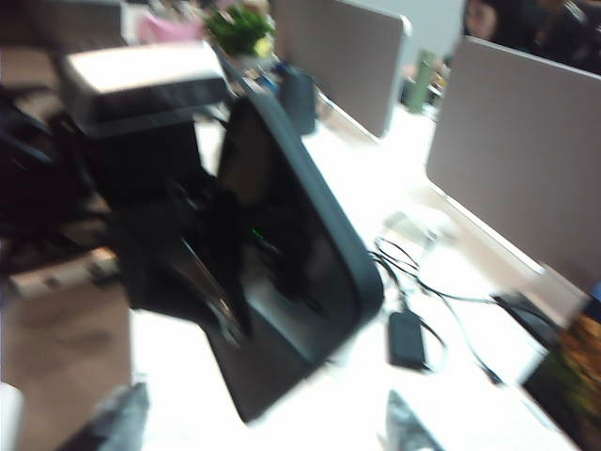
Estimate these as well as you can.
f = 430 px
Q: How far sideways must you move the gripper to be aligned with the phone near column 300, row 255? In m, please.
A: right 0.007m
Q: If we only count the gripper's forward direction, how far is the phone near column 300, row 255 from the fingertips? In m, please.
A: roughly 0.040m
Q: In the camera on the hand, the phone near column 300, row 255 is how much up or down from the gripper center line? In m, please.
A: up 0.009m
